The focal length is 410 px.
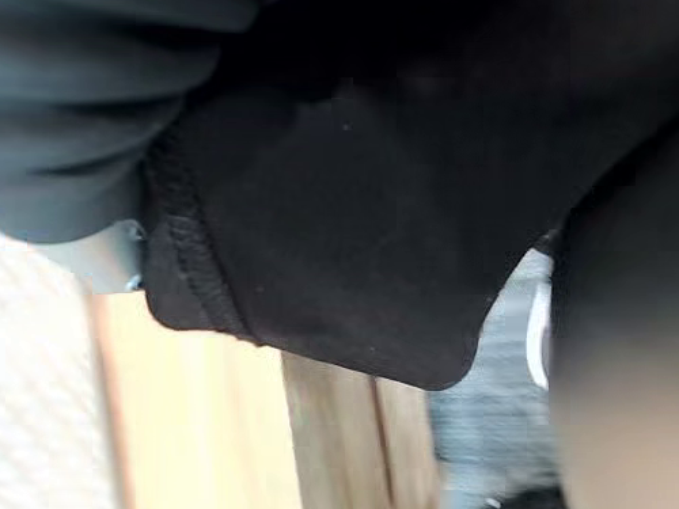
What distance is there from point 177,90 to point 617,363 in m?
0.115

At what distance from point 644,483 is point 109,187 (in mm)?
126

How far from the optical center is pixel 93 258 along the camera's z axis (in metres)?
0.077

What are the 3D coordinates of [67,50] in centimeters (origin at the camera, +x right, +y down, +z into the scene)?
(-2.8, -2.1, 3.9)

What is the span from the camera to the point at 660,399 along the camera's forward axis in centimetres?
9.7

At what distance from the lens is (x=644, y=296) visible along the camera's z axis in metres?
0.106

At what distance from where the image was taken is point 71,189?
0.190 feet

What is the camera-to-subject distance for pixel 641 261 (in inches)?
4.31

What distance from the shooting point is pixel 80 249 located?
73 millimetres

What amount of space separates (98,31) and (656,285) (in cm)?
12.3

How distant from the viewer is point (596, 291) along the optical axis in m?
0.117

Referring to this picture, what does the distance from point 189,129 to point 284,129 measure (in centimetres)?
2.1

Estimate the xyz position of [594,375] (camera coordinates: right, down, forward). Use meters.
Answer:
(0.064, 0.031, 0.112)

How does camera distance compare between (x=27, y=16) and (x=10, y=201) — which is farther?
(x=10, y=201)

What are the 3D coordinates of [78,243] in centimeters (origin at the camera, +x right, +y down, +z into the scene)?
(-4.8, -0.2, 7.1)

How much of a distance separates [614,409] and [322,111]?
0.324ft

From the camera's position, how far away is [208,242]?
0.083 m

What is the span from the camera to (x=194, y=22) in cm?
4.5
